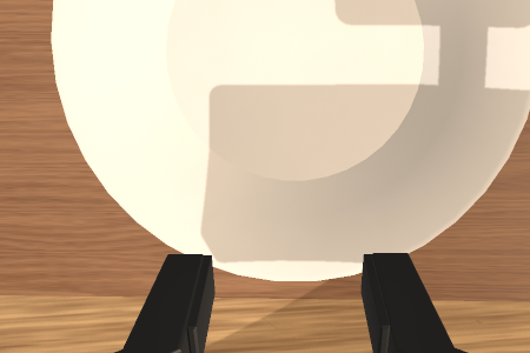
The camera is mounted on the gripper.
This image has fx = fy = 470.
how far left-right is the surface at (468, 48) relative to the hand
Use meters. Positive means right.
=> +0.082
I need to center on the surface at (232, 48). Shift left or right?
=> left
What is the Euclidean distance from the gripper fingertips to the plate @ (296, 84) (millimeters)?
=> 136
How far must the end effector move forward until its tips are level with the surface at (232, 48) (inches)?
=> 5.5
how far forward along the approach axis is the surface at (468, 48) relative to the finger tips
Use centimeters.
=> 13.1
